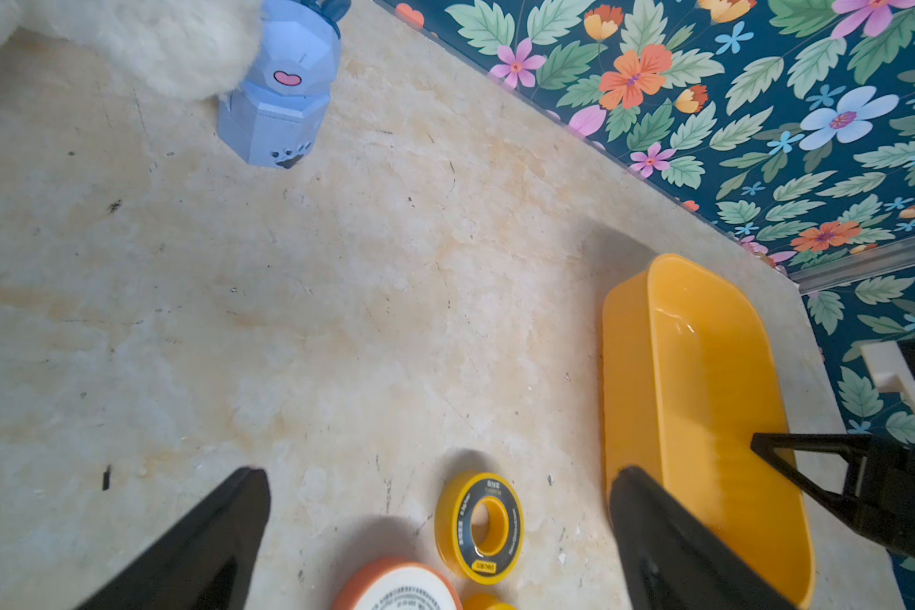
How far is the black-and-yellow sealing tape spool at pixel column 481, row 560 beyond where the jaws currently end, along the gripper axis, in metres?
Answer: 0.066 meters
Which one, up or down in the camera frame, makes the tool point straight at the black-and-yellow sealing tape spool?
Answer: Down
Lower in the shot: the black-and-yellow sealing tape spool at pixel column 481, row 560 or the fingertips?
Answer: The black-and-yellow sealing tape spool at pixel column 481, row 560
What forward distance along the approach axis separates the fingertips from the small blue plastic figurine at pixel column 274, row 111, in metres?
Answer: 0.167 meters
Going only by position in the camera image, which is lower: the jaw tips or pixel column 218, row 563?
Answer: Pixel column 218, row 563
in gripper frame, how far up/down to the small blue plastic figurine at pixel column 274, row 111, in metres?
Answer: Up 0.064 meters
